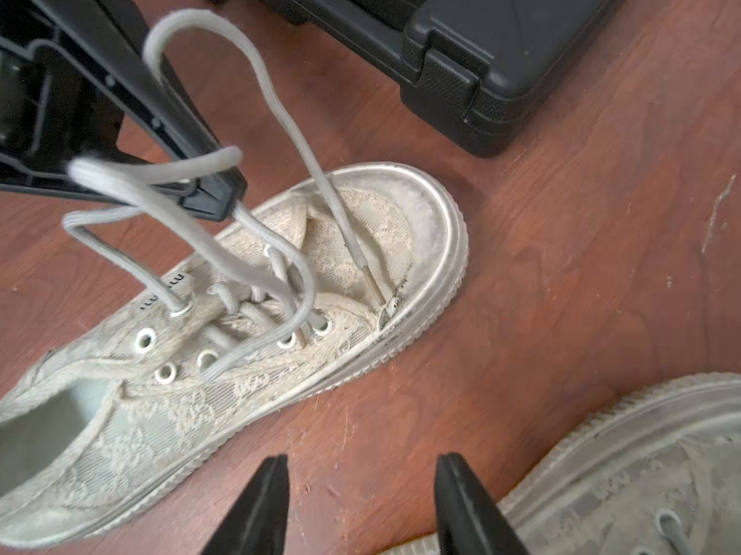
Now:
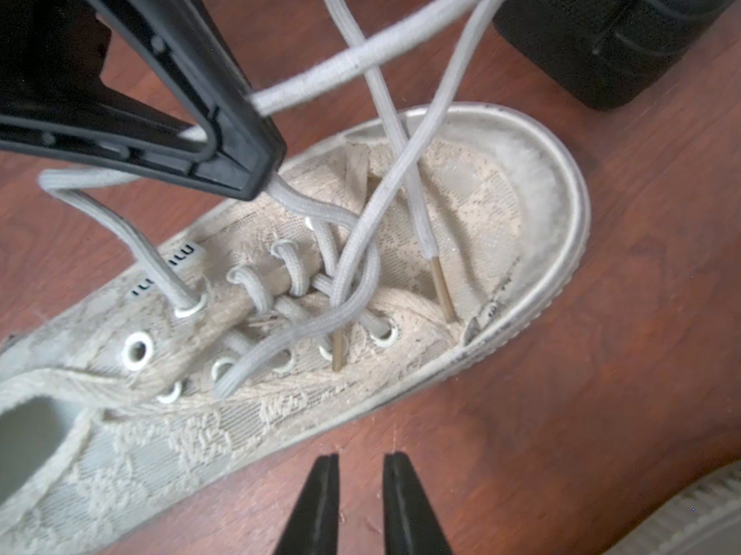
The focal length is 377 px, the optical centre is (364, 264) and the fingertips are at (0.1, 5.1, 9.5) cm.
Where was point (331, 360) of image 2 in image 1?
[285, 348]
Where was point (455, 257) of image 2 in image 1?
[375, 269]
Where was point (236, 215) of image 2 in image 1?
[213, 249]
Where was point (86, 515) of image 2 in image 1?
[109, 472]
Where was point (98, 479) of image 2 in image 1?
[117, 444]
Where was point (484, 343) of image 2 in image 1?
[395, 327]
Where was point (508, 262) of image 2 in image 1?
[404, 268]
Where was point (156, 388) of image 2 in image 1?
[158, 362]
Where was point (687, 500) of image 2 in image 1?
[565, 439]
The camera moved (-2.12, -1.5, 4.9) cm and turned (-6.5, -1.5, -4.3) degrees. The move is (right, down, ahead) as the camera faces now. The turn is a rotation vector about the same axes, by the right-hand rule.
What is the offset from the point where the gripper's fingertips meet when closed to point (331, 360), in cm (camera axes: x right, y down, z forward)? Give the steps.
Match in image 1: (285, 348)
Lens distortion: small
Without the rotation = (285, 348) rotated by (6.5, 1.5, 4.3) degrees = (292, 298)
Disparity in y = 298 − 360 = -62 px
Pixels from centre = 298 − 264 = 34 px
Depth = (focal length × move down − pixels from centre × move ahead) / disparity = (377 × (-1.5) − 34 × 4.9) / (-62) = (-565.5 − 166.6) / (-62) = -732.1 / (-62) = 11.8 cm
Right of the camera ≈ -1.0 cm
Down from the camera ≈ 2.8 cm
From the fingertips = (right, down, depth) − fingertips = (-1.0, 2.8, 11.8) − (0.1, 5.1, 9.5) = (-1.1, -2.3, 2.3) cm
Between the fingers? no
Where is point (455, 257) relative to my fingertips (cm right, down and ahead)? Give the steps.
Match in image 1: (375, 269)
Lens distortion: small
Without the rotation = (375, 269) rotated by (6.5, 1.5, 4.3) degrees = (386, 227)
Disparity in x = 386 − 455 = -69 px
Pixels from centre = 386 − 364 = 22 px
Depth = (focal length × move right − pixels from centre × move ahead) / disparity = (377 × (-2.12) − 22 × 4.9) / (-69) = (-799.24 − 107.8) / (-69) = -907.04 / (-69) = 13.1 cm
Right of the camera = (x − centre x) × depth / focal length = (455 − 364) × 13.1 / 377 = 3.2 cm
Down from the camera = (y − centre y) × depth / focal length = (257 − 264) × 13.1 / 377 = -0.2 cm
From the fingertips = (right, down, depth) − fingertips = (3.2, -0.2, 13.1) − (0.1, 5.1, 9.5) = (3.1, -5.3, 3.6) cm
Between the fingers? no
